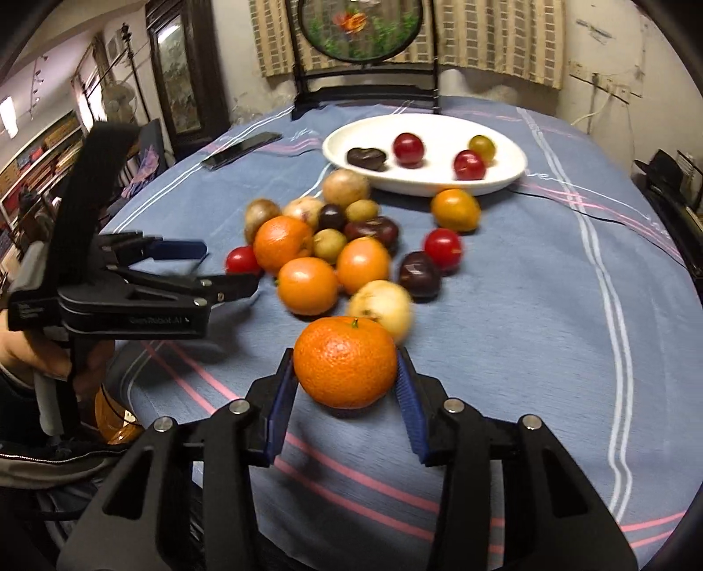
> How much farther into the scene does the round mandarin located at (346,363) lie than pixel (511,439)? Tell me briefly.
It's 3.5 centimeters farther away.
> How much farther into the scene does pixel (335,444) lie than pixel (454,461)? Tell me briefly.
It's 6.6 centimeters farther away.
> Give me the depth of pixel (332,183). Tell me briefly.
About 23.5 centimeters from the camera.
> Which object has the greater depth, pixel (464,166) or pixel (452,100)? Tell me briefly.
Pixel (452,100) is deeper.
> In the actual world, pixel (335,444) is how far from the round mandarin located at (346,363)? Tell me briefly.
I'd say 5.5 centimeters.
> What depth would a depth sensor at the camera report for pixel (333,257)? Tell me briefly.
That's 19.7 centimeters.
